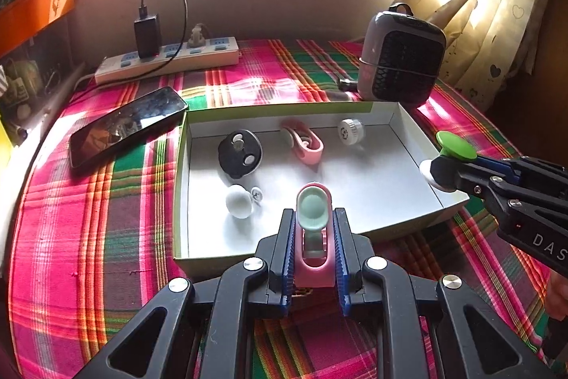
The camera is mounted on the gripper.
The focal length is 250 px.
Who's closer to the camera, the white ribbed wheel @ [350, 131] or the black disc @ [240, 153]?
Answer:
the black disc
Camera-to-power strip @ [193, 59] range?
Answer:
~0.331 m
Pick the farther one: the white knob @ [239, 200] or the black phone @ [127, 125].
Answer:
the black phone
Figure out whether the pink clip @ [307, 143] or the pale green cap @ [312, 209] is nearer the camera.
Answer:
the pale green cap
